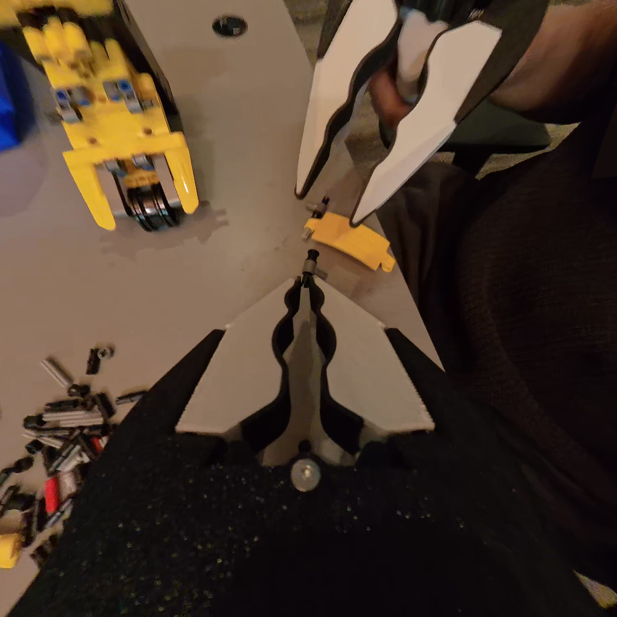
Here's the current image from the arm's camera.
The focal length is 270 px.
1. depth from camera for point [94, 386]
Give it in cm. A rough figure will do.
16
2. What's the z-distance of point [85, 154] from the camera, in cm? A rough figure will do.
16
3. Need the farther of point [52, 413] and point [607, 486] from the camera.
point [607, 486]
